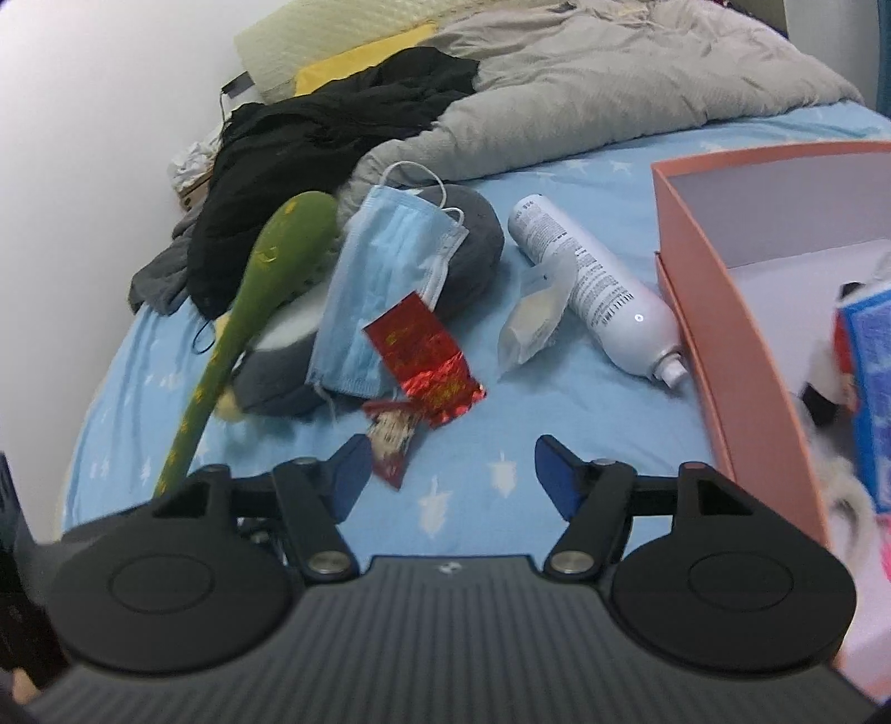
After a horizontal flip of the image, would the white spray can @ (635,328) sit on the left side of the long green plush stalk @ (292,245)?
yes

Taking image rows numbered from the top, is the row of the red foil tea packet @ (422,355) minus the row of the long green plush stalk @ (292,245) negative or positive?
positive

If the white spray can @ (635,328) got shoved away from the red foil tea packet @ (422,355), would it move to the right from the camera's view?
yes

